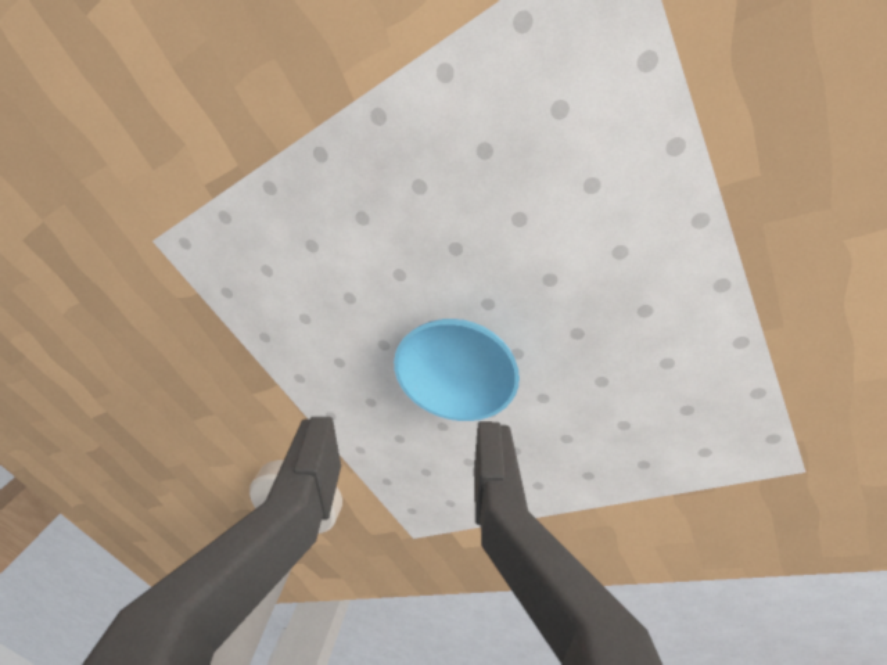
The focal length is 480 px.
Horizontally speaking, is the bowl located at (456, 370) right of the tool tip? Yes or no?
yes
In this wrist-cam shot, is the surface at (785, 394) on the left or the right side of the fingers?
right
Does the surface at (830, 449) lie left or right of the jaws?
right
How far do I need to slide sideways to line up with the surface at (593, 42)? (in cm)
right by 7.6cm
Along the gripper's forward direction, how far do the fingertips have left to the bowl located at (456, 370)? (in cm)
approx. 18.3cm
